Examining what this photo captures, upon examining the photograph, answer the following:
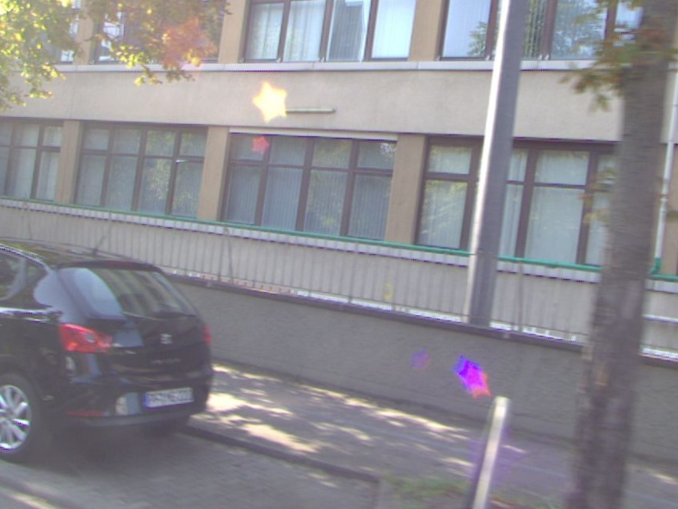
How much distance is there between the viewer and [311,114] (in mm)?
21283

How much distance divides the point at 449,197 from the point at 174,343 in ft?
47.0

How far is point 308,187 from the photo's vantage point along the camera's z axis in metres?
21.6

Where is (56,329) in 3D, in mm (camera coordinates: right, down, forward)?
(-1875, 479, 5619)

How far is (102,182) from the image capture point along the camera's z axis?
999 inches

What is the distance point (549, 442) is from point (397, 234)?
1177 centimetres

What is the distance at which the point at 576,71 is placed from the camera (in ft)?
15.3

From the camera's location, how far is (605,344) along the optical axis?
14.6 ft

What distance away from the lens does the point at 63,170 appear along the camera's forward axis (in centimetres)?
2598

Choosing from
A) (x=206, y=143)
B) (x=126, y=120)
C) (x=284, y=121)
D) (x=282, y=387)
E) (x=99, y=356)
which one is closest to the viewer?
(x=99, y=356)

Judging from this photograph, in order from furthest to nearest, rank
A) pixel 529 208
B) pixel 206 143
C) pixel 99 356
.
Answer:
1. pixel 206 143
2. pixel 529 208
3. pixel 99 356

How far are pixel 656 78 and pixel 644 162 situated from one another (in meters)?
0.43

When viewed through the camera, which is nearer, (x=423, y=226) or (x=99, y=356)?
(x=99, y=356)

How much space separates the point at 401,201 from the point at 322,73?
389 centimetres

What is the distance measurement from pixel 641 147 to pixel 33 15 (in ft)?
36.0

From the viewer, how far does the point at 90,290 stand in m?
5.87

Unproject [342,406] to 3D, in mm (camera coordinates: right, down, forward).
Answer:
(37, 1535, 8909)

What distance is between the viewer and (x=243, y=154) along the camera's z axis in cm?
2302

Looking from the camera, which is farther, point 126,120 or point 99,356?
point 126,120

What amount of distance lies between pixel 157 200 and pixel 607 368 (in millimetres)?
21304

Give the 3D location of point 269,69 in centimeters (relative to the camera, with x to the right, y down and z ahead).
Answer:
(-180, -462, 2200)

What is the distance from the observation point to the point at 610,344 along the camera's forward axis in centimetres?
445

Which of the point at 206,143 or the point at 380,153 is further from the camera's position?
the point at 206,143
